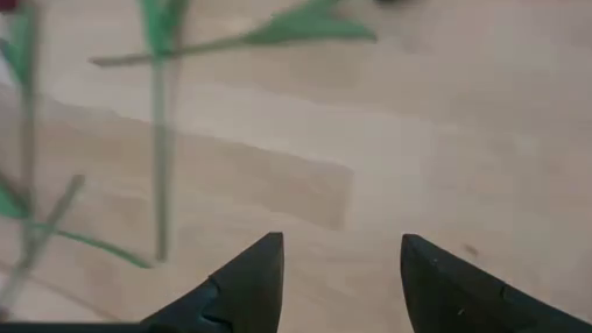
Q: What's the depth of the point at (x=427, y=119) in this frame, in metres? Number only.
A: 0.270
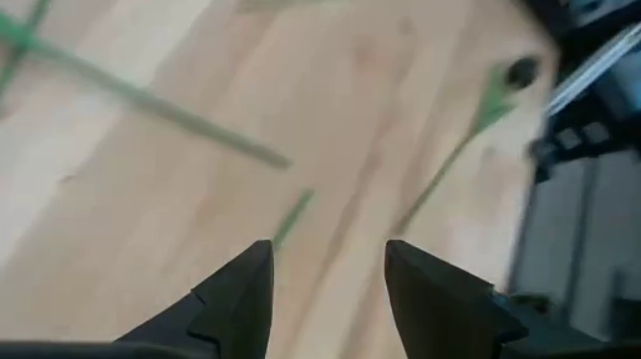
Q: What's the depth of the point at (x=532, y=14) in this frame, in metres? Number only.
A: 0.613
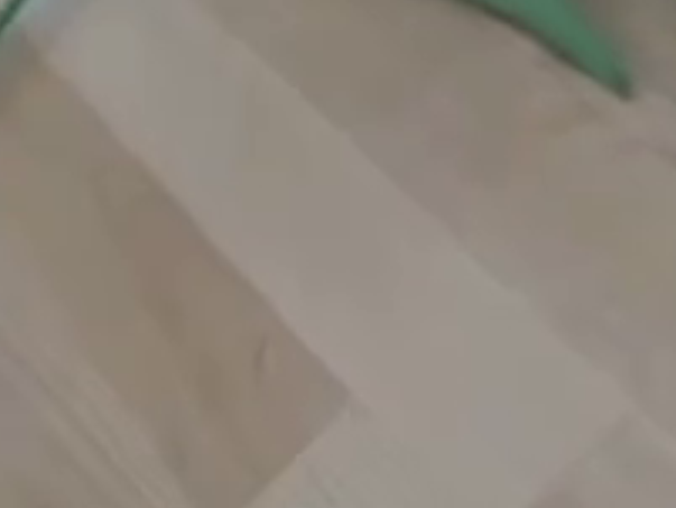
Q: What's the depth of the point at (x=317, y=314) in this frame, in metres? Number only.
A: 0.280
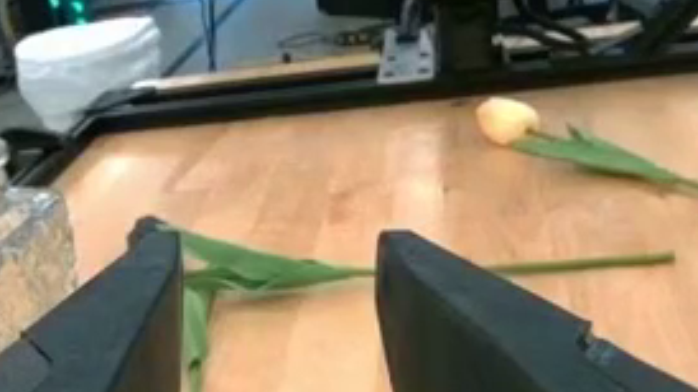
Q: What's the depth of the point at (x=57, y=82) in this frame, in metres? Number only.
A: 2.268
